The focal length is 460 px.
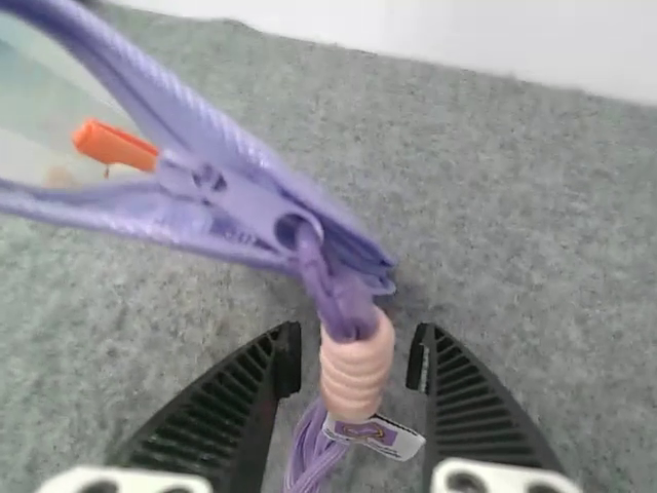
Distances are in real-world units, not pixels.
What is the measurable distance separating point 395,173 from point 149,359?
19.9 centimetres

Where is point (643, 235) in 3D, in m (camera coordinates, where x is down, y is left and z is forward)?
(-0.007, -0.191, 0.291)

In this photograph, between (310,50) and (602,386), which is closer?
(602,386)

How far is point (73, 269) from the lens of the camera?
0.282 metres

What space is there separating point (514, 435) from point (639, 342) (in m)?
0.207

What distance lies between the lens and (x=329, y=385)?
4.85 inches

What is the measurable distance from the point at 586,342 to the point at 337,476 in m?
0.148

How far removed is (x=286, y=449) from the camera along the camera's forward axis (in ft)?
0.711

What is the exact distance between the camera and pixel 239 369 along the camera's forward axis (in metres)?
0.102

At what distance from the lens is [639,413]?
22.5cm

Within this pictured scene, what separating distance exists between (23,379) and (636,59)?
466 millimetres

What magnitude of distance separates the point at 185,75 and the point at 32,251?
20.3cm

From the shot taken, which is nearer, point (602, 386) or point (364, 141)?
point (602, 386)

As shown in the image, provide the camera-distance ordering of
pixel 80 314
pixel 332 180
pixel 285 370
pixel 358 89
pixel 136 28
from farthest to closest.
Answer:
pixel 136 28 → pixel 358 89 → pixel 332 180 → pixel 80 314 → pixel 285 370

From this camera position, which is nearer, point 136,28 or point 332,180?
point 332,180

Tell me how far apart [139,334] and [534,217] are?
0.251 metres

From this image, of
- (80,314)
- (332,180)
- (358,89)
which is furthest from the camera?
(358,89)

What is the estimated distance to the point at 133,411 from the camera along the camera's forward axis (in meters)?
0.229

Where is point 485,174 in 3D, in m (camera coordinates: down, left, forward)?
(-0.052, -0.104, 0.327)

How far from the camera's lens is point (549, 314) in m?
0.258

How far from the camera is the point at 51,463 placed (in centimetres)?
21.4

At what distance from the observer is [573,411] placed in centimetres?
22.5

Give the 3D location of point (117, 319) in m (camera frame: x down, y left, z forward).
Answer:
(0.041, 0.124, 0.261)
